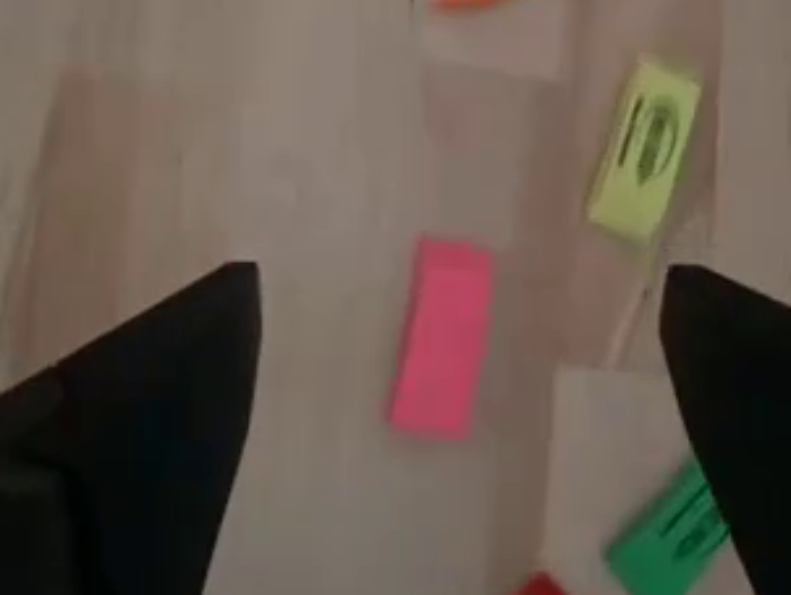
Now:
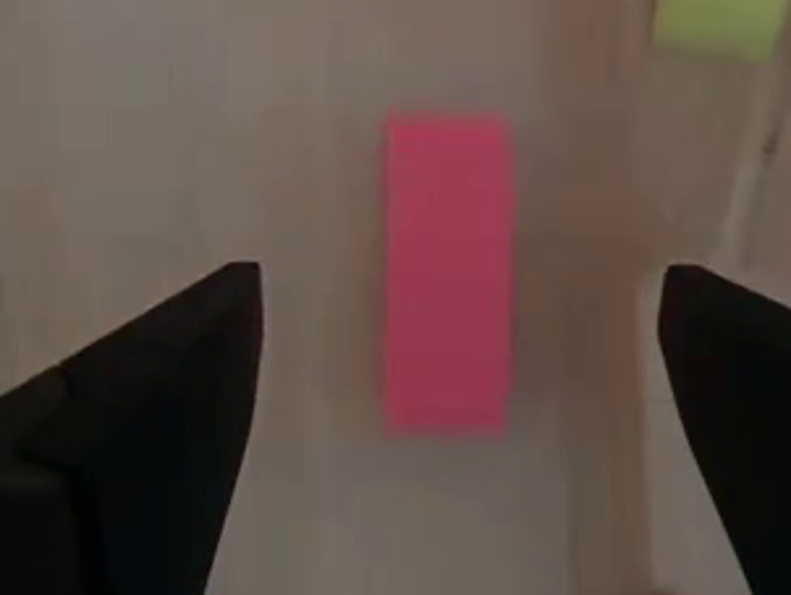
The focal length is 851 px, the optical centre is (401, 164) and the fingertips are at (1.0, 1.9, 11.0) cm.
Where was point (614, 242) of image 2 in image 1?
[543, 339]
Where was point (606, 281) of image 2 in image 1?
[536, 362]
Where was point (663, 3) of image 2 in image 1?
[595, 198]
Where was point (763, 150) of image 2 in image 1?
[642, 295]
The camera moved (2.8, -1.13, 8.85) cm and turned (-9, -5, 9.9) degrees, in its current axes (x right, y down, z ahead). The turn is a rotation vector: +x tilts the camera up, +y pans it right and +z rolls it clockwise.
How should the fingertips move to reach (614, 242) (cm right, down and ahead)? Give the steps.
Match in image 1: (543, 339)
Lens distortion: small
With the camera's turn undone = (543, 339) rotated by (9, 5, -9.9) degrees = (634, 172)
Disparity in y = 172 - 242 = -70 px
Pixels from centre = 172 - 164 = 8 px
Depth = (focal length * move down - pixels from centre * move ahead) / disparity = (851 * (-1.13) - 8 * 8.85) / (-70) = (-961.63 - 70.8) / (-70) = -1032.43 / (-70) = 14.7 cm
Right of the camera = (x - centre x) * depth / focal length = (614 - 401) * 14.7 / 851 = 3.7 cm
Down from the camera = (y - centre y) * depth / focal length = (242 - 164) * 14.7 / 851 = 1.3 cm
From the fingertips = (right, down, depth) - fingertips = (3.7, 1.3, 14.7) - (1.0, 1.9, 11.0) = (2.7, -0.6, 3.7) cm
Would the fingertips close on that exact spot? no
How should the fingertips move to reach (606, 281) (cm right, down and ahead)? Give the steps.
Match in image 1: (536, 362)
Lens distortion: small
With the camera's turn undone = (536, 362) rotated by (9, 5, -9.9) degrees = (630, 196)
Disparity in y = 196 - 281 = -85 px
Pixels from centre = 196 - 164 = 32 px
Depth = (focal length * move down - pixels from centre * move ahead) / disparity = (851 * (-1.13) - 32 * 8.85) / (-85) = (-961.63 - 283.2) / (-85) = -1244.83 / (-85) = 14.6 cm
Right of the camera = (x - centre x) * depth / focal length = (606 - 401) * 14.6 / 851 = 3.5 cm
Down from the camera = (y - centre y) * depth / focal length = (281 - 164) * 14.6 / 851 = 2.0 cm
From the fingertips = (right, down, depth) - fingertips = (3.5, 2.0, 14.6) - (1.0, 1.9, 11.0) = (2.5, 0.1, 3.6) cm
Would the fingertips close on that exact spot? no
